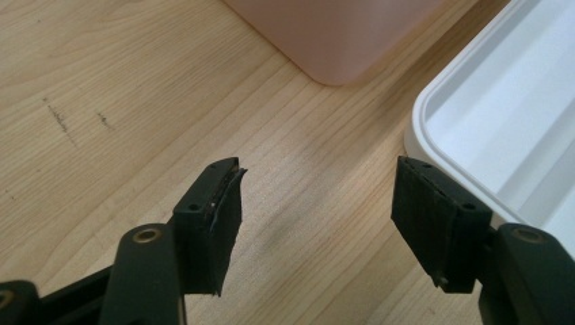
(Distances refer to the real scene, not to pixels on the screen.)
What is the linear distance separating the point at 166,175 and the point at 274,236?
0.070 meters

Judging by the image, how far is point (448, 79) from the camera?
148mm

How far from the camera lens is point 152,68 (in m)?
0.186

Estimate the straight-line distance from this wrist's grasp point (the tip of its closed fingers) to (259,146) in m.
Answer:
0.064

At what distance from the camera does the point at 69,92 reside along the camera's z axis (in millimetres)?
182

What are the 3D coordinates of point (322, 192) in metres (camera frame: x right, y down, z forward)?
(0.019, 0.017, 0.162)

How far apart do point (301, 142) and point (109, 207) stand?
11.3cm

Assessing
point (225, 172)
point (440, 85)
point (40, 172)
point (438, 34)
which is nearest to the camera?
point (225, 172)

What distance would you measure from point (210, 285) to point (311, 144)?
0.362 feet

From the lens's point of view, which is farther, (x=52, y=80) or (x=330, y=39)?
(x=52, y=80)

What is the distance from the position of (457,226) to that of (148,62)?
19.2 centimetres

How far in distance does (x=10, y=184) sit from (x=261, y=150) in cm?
14.4

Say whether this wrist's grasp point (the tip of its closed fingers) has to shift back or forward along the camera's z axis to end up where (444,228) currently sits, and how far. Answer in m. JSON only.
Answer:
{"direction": "back", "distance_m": 0.040}

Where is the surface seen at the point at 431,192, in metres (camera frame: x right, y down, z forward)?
(0.039, 0.008, 0.079)

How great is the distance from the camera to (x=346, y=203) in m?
0.160

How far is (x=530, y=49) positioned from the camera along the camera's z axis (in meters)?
0.186

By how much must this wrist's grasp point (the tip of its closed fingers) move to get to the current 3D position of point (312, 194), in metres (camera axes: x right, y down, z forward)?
(0.004, 0.010, 0.048)

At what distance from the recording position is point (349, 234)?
0.509ft

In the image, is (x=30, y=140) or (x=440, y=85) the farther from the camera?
(x=30, y=140)

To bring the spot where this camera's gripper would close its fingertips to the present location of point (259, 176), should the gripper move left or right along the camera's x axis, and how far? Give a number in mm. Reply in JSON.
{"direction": "left", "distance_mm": 25}

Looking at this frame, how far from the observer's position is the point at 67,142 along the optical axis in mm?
173

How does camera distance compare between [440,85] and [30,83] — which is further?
[30,83]

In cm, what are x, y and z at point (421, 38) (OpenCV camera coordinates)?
(8.6, -8.1, 19.0)

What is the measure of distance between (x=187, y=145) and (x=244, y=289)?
8.5 centimetres

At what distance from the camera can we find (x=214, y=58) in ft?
0.615

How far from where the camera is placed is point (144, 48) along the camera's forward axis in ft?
0.626

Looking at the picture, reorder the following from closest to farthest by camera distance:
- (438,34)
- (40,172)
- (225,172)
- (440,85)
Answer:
(225,172)
(440,85)
(40,172)
(438,34)
